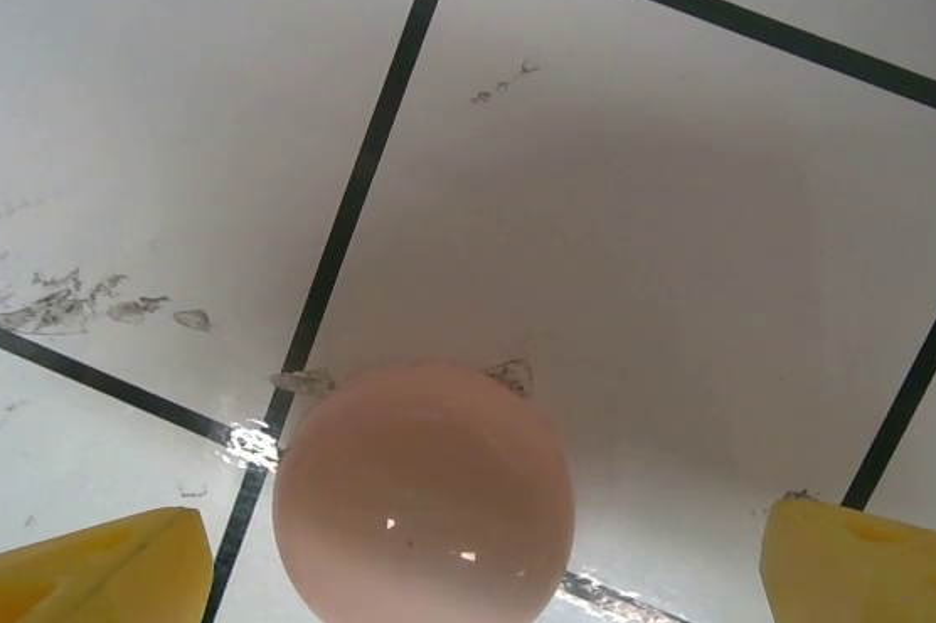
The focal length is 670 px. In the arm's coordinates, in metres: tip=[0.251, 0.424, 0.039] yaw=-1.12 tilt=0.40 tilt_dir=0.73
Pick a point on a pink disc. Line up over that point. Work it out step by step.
Pink disc: pixel (423, 511)
Where the gripper would land: (492, 505)
Error right in the picture ≈ -0.011 m
Error up in the picture ≈ -0.001 m
Picture right, in the arm's axes = (cos(yaw), sin(yaw)) = (cos(-1.12), sin(-1.12)) = (0.436, -0.900)
Picture up, in the arm's axes = (-sin(yaw), cos(yaw)) = (0.900, 0.436)
Move = error right · picture right + error up · picture up = -0.011 · (0.436, -0.900) + (-0.001) · (0.900, 0.436) = (-0.006, 0.009) m
Goal = tip + move = (0.251, 0.424) + (-0.006, 0.009) = (0.245, 0.433) m
Distance to move = √((-0.006)² + 0.009²) = 0.011 m
Lined up before the move (within 0.02 m)? 0.011 < 0.02, so yes
